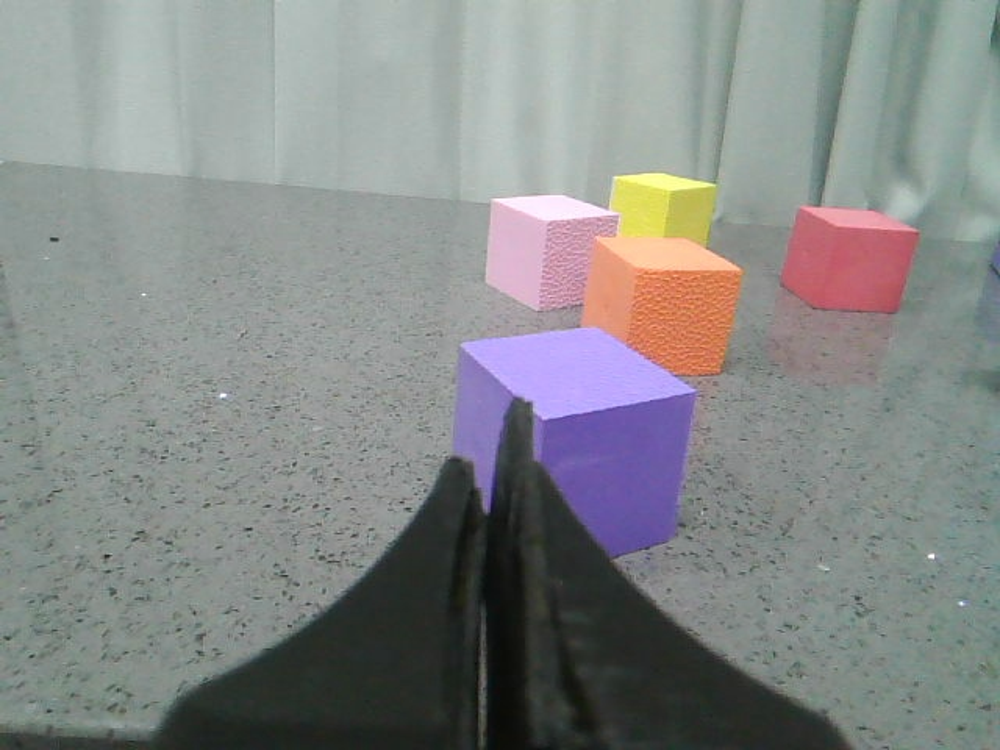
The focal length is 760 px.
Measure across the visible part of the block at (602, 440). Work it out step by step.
Actual size ≈ 8.2 cm
Edge pixels: (454, 419), (685, 453)
Size in pixels = sqrt((685 - 454)^2 + (453 - 419)^2) = 233 px
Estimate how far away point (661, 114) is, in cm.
75.1
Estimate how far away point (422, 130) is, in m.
0.756
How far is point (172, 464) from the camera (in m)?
0.292
